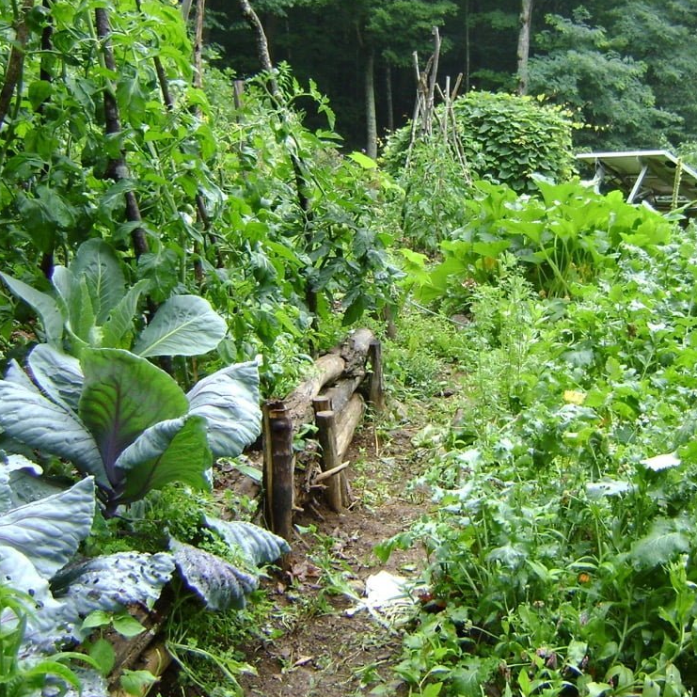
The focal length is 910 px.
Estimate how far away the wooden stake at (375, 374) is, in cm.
450.4
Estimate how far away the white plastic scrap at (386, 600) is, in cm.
283.6
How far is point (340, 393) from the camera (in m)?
3.94
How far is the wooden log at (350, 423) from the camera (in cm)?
400.0
